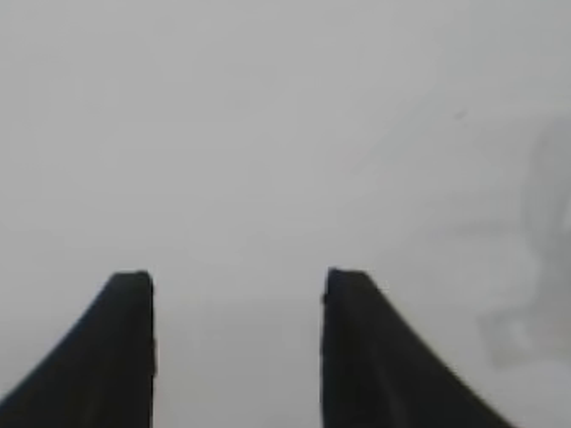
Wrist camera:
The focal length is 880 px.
Input: How much distance lies between the spot at x=303, y=213 and the spot at x=531, y=265, point to point? [centimeters] Roughly is fine. Format: JSON
Output: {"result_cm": 7}
Input: depth from camera for the spot at x=374, y=58
[centimeters] Roughly is fine. Format: JSON
Output: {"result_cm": 34}
Input: Order the spot at x=208, y=99 and the spot at x=126, y=233 by distance to the camera: which is closest? Format: JSON
Output: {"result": "spot at x=126, y=233"}
